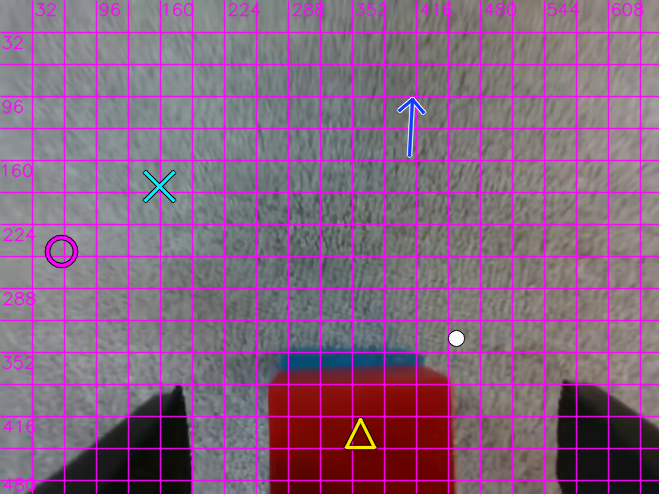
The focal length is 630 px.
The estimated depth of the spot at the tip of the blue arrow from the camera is 8.5 inches.
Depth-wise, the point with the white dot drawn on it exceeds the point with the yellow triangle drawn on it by 3.1 inches.
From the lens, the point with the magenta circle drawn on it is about 8.3 inches away.
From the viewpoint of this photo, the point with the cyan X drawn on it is 8.3 inches away.
